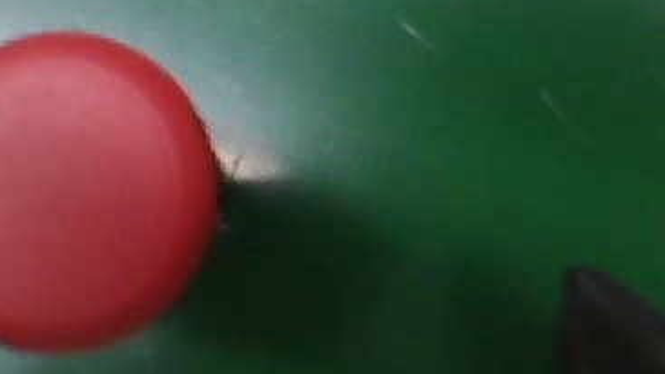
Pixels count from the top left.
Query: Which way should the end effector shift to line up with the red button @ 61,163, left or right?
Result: left
